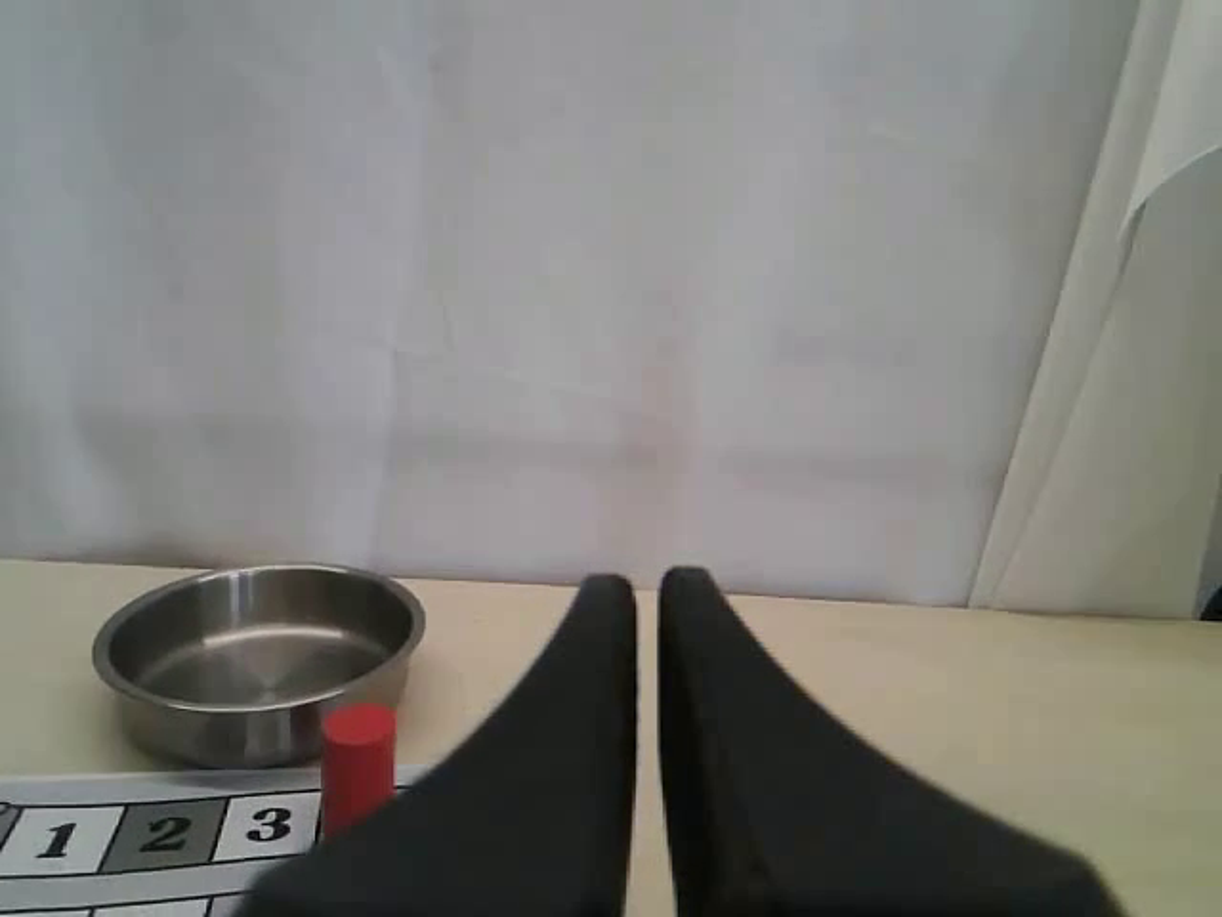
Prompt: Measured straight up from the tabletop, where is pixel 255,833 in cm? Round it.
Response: It's 0cm up.

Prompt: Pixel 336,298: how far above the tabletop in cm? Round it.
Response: It's 21cm up.

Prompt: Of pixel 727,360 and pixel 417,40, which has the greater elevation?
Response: Pixel 417,40 is higher.

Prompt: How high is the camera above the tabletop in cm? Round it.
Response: It's 32cm up.

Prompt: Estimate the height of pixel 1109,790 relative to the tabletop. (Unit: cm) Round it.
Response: It's 0cm up.

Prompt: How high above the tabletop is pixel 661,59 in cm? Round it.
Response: It's 38cm up.

